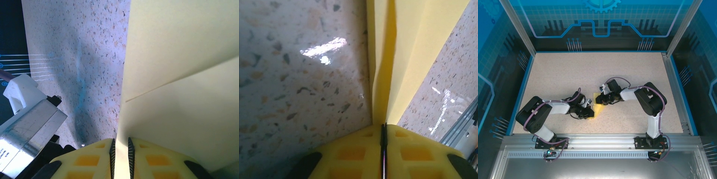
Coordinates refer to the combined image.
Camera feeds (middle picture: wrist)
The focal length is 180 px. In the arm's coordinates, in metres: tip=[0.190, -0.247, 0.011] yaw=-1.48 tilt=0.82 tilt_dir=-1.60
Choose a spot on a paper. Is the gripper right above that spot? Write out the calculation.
Paper: pixel (418, 26)
Going straight down, the gripper lands at: (378, 129)
Error right in the picture ~ 0.025 m
Error up in the picture ~ 0.051 m
Picture right, in the arm's axes = (cos(yaw), sin(yaw)) = (cos(-1.48), sin(-1.48)) = (0.091, -0.996)
Picture up, in the arm's axes = (-sin(yaw), cos(yaw)) = (0.996, 0.091)
Move = error right * picture right + error up * picture up = 0.025 * (0.091, -0.996) + 0.051 * (0.996, 0.091) = (0.053, -0.020) m
Goal = tip + move = (0.190, -0.247) + (0.053, -0.020) = (0.243, -0.267) m
Distance to move = sqrt(0.053**2 + (-0.020)**2) = 0.057 m
Lined up (within 0.02 m)? 0.057 >= 0.02, so no
